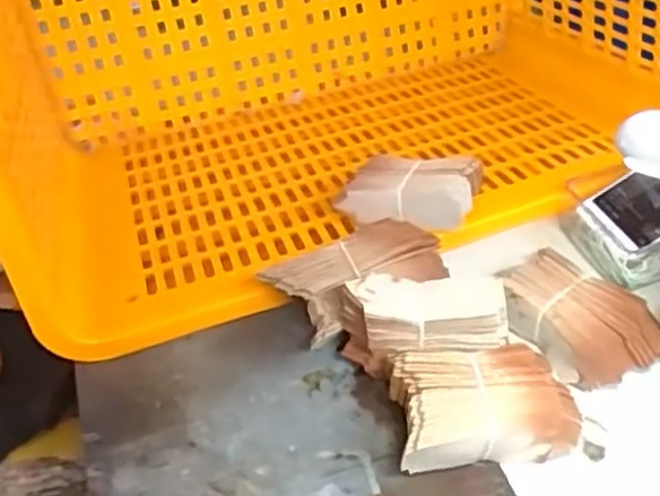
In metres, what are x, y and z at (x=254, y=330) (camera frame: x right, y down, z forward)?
(-0.057, 0.063, 0.591)

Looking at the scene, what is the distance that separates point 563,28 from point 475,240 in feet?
1.090

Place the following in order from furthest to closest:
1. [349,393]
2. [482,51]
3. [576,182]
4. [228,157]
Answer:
1. [482,51]
2. [228,157]
3. [576,182]
4. [349,393]

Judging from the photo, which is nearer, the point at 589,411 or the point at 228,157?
the point at 589,411

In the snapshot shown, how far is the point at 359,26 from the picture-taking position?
88.9 cm

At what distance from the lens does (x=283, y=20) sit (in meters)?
0.874

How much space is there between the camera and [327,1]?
865 millimetres

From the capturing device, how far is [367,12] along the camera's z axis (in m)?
0.882

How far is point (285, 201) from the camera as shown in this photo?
2.336 ft

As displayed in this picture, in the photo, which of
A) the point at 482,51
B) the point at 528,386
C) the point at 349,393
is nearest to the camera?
the point at 528,386

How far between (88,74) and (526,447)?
61.7 cm

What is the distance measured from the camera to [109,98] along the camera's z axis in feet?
2.807

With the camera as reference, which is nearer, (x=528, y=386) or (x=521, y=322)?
(x=528, y=386)

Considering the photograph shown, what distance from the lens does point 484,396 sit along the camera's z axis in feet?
1.607

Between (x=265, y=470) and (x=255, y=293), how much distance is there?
0.142 m

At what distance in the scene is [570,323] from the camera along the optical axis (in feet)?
1.722

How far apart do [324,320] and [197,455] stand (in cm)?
12.4

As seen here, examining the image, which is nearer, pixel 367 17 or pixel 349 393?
pixel 349 393

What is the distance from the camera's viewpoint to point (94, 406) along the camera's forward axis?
57.0cm

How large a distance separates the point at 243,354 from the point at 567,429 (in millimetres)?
245

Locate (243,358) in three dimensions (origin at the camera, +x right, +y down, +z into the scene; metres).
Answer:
(-0.064, 0.083, 0.579)

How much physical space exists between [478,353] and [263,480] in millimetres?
165

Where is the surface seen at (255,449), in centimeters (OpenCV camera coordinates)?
(-4.9, 13.6, 52.6)
